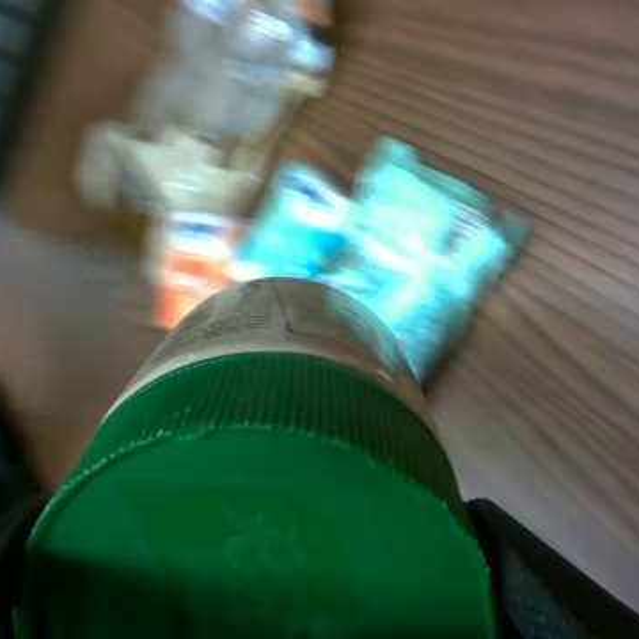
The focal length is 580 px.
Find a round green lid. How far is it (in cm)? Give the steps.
Position in the image: (252, 517)
Endpoints: (55, 496), (456, 494)
Size in pixels = √((456 − 55)² + (496 − 494)²) = 401 px
Physical size ≈ 5.2 cm
Depth = focal length × physical size ÷ size in pixels = 580 × 5.2 ÷ 401 = 7.5 cm
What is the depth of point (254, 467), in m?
0.070
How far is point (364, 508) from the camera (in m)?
0.072
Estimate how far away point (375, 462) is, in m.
0.070
